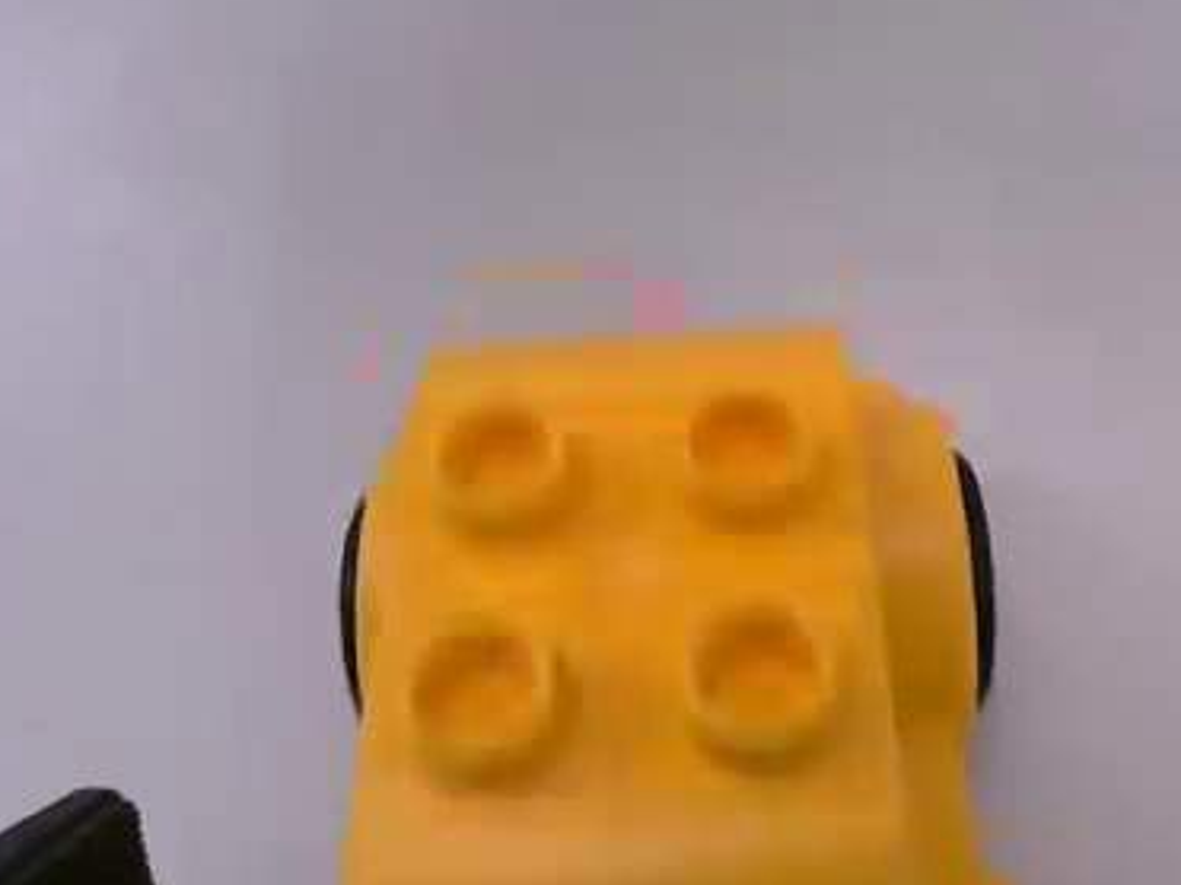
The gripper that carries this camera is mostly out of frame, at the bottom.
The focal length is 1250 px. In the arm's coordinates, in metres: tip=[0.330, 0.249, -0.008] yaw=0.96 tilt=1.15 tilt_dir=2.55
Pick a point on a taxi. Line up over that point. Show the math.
Taxi: at (644, 800)
Going straight down, the gripper lands at: (748, 854)
Gap right in the image ≈ -0.006 m
Gap up in the image ≈ -0.004 m
Image right, in the arm's axes = (cos(yaw), sin(yaw)) = (cos(0.96), sin(0.96)) = (0.574, 0.819)
Image up, in the arm's axes = (-sin(yaw), cos(yaw)) = (-0.819, 0.574)
Move = gap right × image right + gap up × image up = -0.006 × (0.574, 0.819) + (-0.004) × (-0.819, 0.574) = (0.000, -0.007) m
Target = tip + move = (0.330, 0.249) + (0.000, -0.007) = (0.330, 0.242) m
Distance to move = √(0.000² + (-0.007)²) = 0.007 m
Lined up before moving (within 0.02 m)? 0.007 < 0.02, so yes
